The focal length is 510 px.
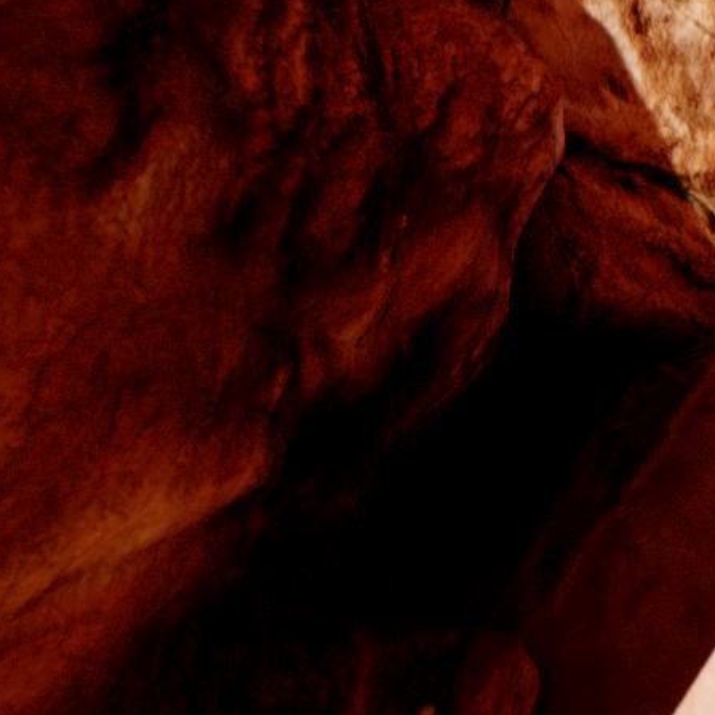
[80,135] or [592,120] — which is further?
[592,120]

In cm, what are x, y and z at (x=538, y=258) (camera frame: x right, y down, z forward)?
(268, -147, 720)

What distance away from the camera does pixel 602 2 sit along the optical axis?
694cm

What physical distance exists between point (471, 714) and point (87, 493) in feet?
7.34

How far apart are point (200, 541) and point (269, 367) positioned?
3.51ft

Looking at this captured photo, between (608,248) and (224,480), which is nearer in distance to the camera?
(224,480)

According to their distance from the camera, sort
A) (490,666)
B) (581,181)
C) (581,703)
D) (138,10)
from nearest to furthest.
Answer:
(138,10), (490,666), (581,703), (581,181)

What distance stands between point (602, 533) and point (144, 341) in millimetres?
4242

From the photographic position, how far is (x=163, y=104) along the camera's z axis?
237 cm

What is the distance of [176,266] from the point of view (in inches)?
103

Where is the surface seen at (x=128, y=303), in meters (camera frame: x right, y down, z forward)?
(-0.99, -0.25, 2.40)

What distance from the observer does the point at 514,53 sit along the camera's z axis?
4215mm

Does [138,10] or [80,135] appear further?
[138,10]

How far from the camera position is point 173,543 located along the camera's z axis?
295 cm

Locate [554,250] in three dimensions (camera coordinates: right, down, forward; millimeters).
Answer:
(2861, -1558, 7028)

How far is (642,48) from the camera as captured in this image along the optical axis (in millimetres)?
6935

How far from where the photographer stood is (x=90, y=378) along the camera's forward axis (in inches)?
87.9

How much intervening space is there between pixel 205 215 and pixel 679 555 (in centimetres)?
460

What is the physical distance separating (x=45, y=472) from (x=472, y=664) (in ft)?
7.62

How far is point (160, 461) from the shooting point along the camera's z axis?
2.56m

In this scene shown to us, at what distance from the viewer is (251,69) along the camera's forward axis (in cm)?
289

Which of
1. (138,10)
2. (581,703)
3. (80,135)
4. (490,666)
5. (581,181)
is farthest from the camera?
(581,181)

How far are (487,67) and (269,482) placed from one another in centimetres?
365
